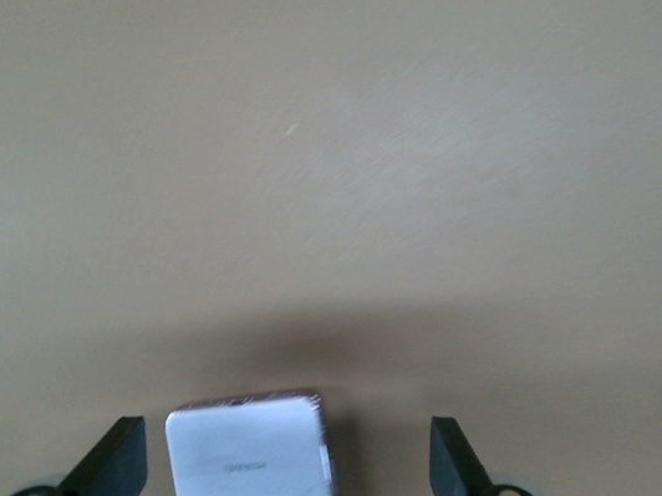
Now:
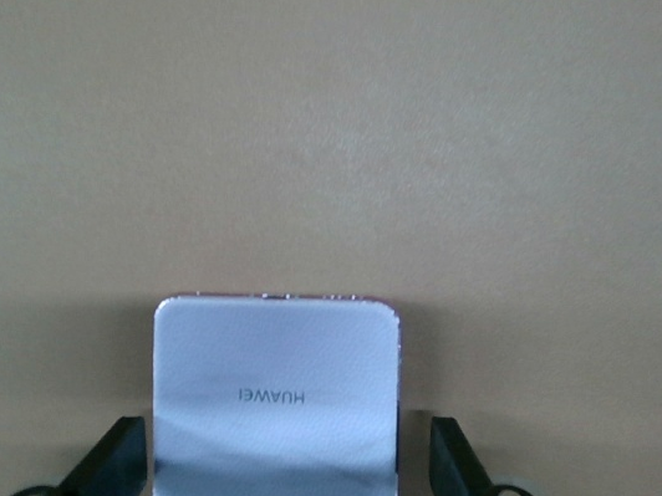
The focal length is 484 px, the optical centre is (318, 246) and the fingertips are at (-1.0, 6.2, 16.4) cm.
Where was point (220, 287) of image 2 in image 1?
[204, 398]
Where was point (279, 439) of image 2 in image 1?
[254, 494]
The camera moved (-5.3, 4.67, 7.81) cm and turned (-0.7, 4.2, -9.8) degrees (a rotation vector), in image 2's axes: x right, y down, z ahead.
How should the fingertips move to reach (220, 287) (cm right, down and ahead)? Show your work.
Match in image 1: (204, 398)
Lens distortion: small
Without the rotation = (204, 398) rotated by (0.7, -4.2, 9.8) degrees = (142, 370)
Disparity in y = 370 − 287 = 83 px
Pixels from centre = 370 − 246 = 124 px
Depth = (focal length × move down − pixels from centre × move ahead) / disparity = (484 × 4.67 − 124 × 7.81) / 83 = (2260.28 − 968.44) / 83 = 1291.84 / 83 = 15.6 cm
Right of the camera = (x − centre x) × depth / focal length = (220 − 318) × 15.6 / 484 = -3.2 cm
Down from the camera = (y − centre y) × depth / focal length = (287 − 246) × 15.6 / 484 = 1.3 cm
From the fingertips = (right, down, depth) − fingertips = (-3.2, 1.3, 15.6) − (-1.0, 6.2, 16.4) = (-2.2, -4.9, -0.8) cm
Between the fingers? no
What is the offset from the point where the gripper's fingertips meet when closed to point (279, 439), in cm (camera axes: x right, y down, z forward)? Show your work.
Match in image 1: (254, 494)
Lens distortion: small
Without the rotation = (254, 494) rotated by (0.7, -4.2, 9.8) degrees = (177, 473)
Disparity in x = 177 − 279 = -102 px
Pixels from centre = 177 − 318 = -141 px
Depth = (focal length × move right − pixels from centre × move ahead) / disparity = (484 × (-5.3) − (-141) × 7.81) / (-102) = (-2565.2 − (-1101.21)) / (-102) = -1463.99 / (-102) = 14.4 cm
Right of the camera = (x − centre x) × depth / focal length = (279 − 318) × 14.4 / 484 = -1.2 cm
Down from the camera = (y − centre y) × depth / focal length = (439 − 246) × 14.4 / 484 = 5.7 cm
From the fingertips = (right, down, depth) − fingertips = (-1.2, 5.7, 14.4) − (-1.0, 6.2, 16.4) = (-0.2, -0.5, -2.0) cm
Between the fingers? yes
